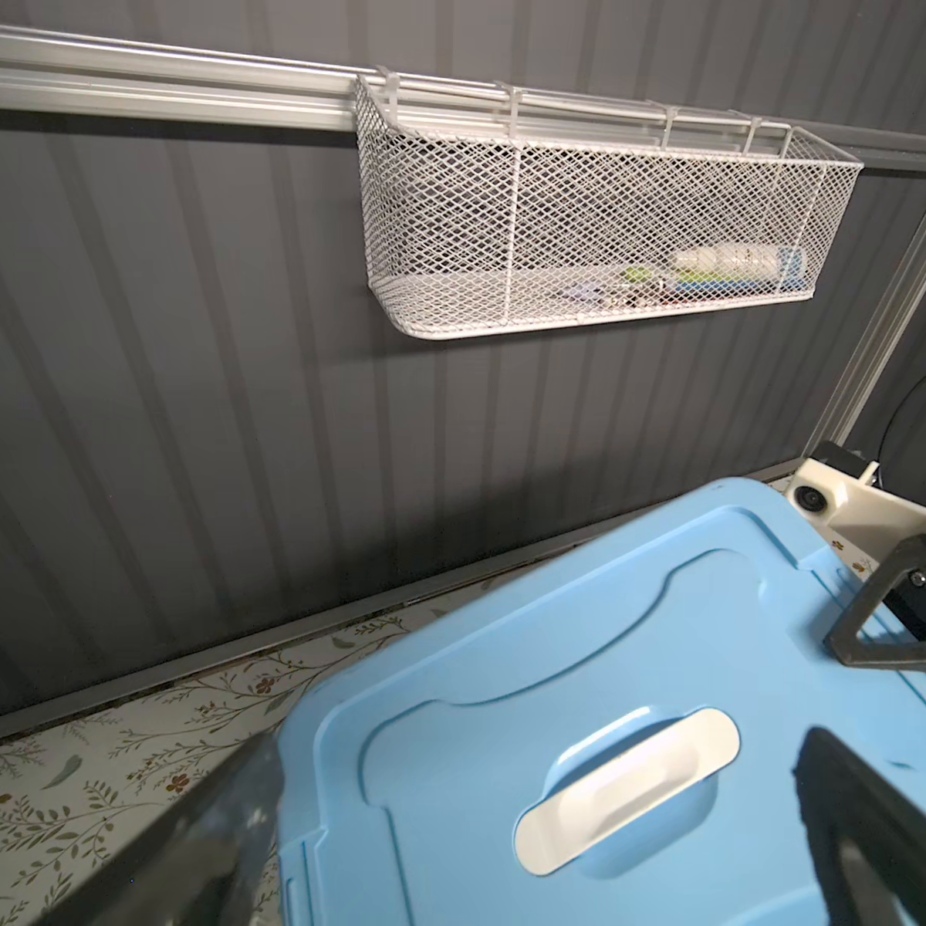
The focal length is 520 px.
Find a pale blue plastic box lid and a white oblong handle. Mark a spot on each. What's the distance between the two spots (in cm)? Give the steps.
Pale blue plastic box lid: at (683, 615), depth ≈ 28.9 cm
White oblong handle: at (698, 744), depth ≈ 25.2 cm
Difference in the image plane ≈ 4.9 cm
Depth difference = 28.9 - 25.2 = 3.7 cm
Total distance = sqrt(difference in the image plane^2 + depth difference^2) = sqrt(4.9^2 + 3.7^2) = 6.1 cm
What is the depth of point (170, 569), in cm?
47.9
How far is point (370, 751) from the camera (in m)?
0.269
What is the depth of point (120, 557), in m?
0.450
